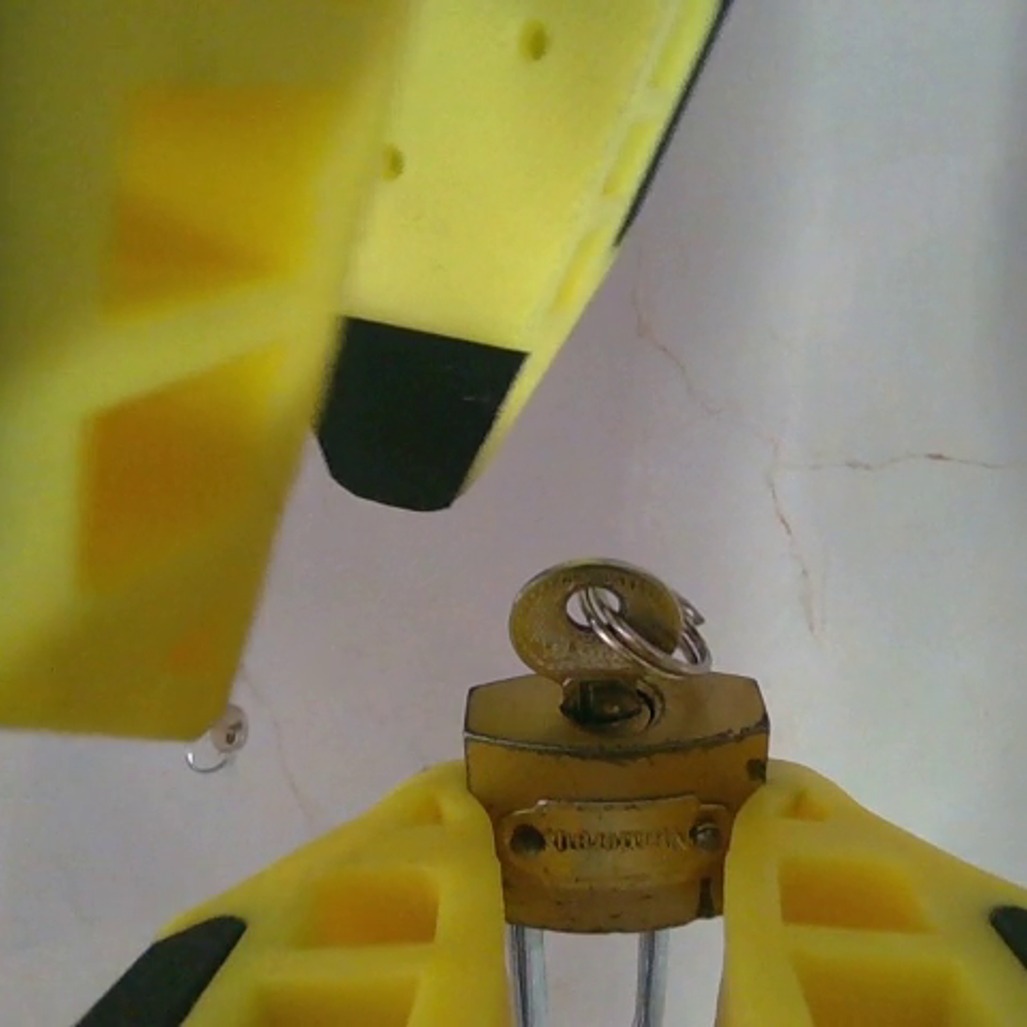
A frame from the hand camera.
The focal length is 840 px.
1. How wide does the hand have to open to take the brass padlock?
About 0.030 meters across.
2. camera to the brass padlock distance pls
0.079 meters, roughly.
